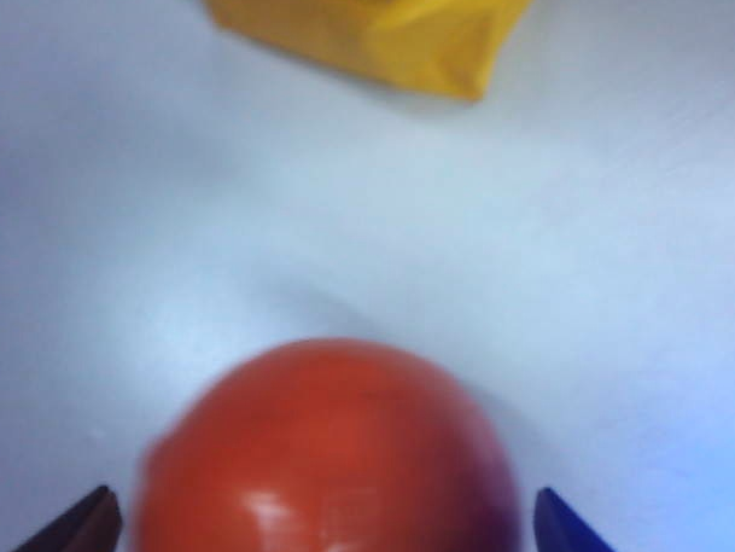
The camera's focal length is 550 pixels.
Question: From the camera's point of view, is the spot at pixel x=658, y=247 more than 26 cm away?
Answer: No.

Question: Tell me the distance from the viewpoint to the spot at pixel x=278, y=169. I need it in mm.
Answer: 176 mm.

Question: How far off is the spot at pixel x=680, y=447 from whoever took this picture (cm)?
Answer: 15.3 cm.

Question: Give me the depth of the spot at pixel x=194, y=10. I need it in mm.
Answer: 189 mm.

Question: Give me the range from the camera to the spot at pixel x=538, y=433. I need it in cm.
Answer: 15.5 cm.

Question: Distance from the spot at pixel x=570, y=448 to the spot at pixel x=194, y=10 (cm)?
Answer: 18.5 cm.

